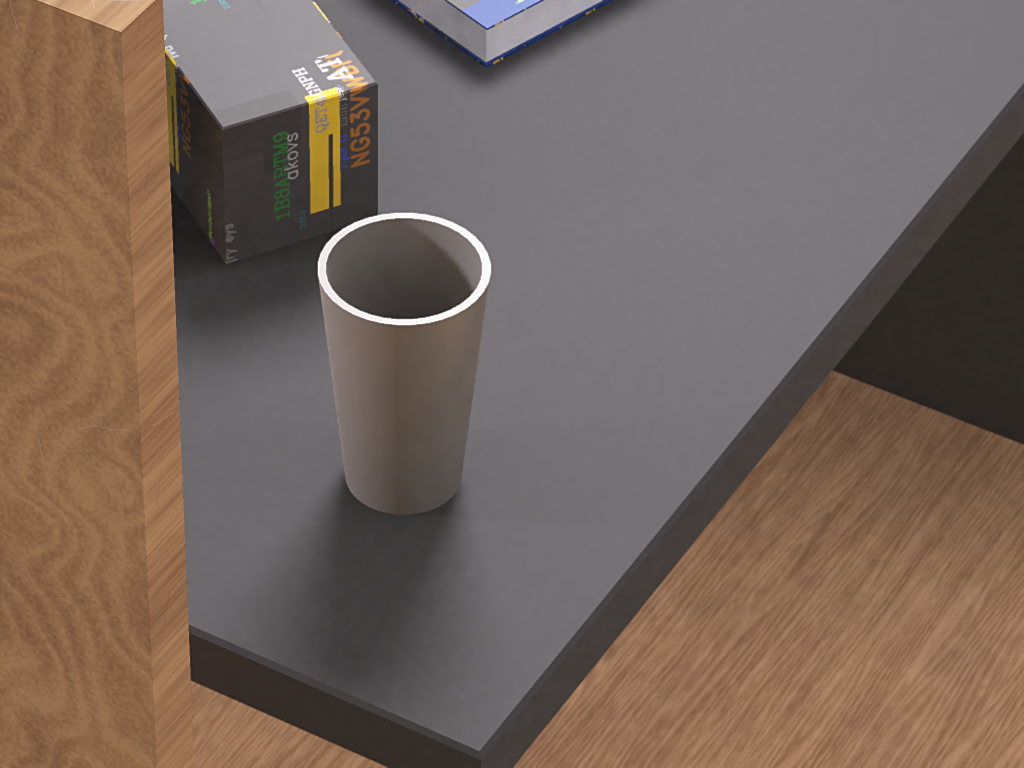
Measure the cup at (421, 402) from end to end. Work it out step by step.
True size ≈ 11.8 cm
Edges: (396, 213), (435, 507)
Size in pixels = sqrt((435 - 396)^2 + (507 - 213)^2) = 297 px
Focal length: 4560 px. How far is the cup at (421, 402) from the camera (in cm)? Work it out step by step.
Distance = focal length * true size / size in pixels = 4560 * 11.8 / 297 = 181.2 cm
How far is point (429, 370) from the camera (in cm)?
171.9
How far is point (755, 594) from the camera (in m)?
2.941
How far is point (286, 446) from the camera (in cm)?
180.5
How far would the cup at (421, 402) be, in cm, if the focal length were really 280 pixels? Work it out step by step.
Distance = focal length * true size / size in pixels = 280 * 11.8 / 297 = 11.1 cm
